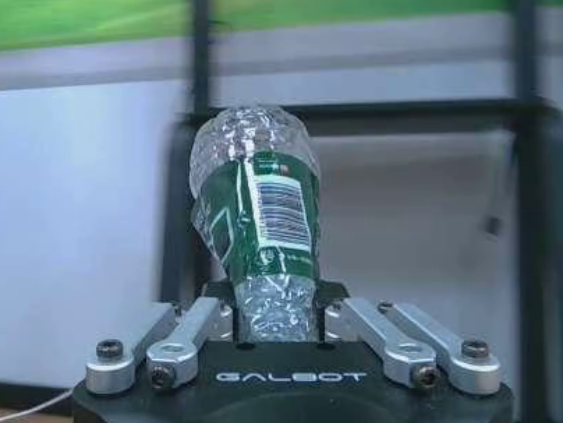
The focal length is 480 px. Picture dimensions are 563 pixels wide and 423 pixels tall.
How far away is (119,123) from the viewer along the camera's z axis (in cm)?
82.1

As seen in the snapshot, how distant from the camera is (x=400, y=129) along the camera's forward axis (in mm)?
601

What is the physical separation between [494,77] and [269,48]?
1.163ft

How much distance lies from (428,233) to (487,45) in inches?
12.01

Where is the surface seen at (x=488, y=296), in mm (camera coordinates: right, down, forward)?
(315, 127, 772)

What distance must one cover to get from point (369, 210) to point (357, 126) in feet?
0.728

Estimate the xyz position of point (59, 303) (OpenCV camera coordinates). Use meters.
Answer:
(-0.407, 0.167, 0.865)

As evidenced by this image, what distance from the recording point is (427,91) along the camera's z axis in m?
0.755

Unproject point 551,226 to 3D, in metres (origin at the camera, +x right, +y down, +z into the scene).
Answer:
(0.332, 0.017, 0.618)

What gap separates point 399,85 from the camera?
759 mm

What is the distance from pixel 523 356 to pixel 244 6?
2.236ft

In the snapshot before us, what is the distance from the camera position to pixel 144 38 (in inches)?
31.54

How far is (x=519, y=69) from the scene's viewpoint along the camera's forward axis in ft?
2.224

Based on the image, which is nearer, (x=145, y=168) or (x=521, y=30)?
(x=521, y=30)

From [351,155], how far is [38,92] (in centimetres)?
57.8

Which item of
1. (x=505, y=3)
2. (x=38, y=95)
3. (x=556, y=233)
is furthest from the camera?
(x=38, y=95)

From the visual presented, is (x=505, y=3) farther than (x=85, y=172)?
No

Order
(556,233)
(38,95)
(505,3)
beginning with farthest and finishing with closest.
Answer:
1. (38,95)
2. (505,3)
3. (556,233)

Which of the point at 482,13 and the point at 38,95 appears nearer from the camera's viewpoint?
the point at 482,13

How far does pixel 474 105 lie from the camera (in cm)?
54.5

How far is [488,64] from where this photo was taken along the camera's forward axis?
0.740 meters

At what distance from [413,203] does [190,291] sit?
1.237 feet

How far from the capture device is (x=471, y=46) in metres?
0.740
